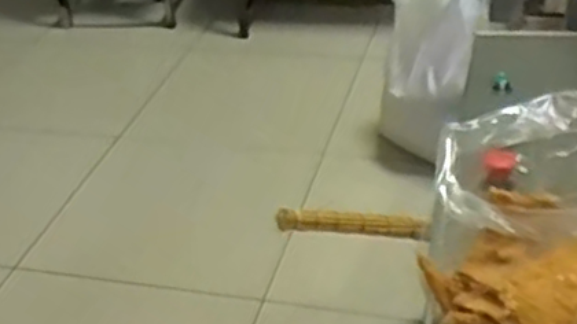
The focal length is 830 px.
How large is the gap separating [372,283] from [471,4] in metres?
0.652

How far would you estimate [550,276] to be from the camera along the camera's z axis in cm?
66.3

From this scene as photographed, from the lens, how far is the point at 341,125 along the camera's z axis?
2.195 meters

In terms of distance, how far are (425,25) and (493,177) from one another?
100.1cm

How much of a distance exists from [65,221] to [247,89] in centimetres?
67.1

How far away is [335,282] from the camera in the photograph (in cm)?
182.9

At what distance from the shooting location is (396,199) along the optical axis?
6.502 ft

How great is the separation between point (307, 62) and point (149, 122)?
559mm

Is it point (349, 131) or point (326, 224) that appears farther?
point (349, 131)

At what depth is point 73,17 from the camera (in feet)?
9.269

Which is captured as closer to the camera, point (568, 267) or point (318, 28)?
point (568, 267)

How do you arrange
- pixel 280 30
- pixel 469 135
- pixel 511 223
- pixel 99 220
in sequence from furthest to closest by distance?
pixel 280 30 → pixel 99 220 → pixel 469 135 → pixel 511 223

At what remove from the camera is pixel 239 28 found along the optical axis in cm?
268.1

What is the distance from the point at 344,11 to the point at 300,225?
153.4 centimetres

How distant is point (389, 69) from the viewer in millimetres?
1986

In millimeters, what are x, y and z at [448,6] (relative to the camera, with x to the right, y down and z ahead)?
(350, -340, 1850)

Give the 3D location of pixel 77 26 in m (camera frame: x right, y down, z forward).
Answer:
(-0.717, -0.459, 2.826)

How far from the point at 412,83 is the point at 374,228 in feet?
1.933

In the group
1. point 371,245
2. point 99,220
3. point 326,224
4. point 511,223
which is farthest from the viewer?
point 99,220

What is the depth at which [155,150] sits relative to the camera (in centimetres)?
214.6

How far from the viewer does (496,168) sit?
0.952 metres

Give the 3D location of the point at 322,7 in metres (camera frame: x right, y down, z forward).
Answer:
(0.112, -0.518, 2.827)

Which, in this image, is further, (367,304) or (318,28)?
(318,28)
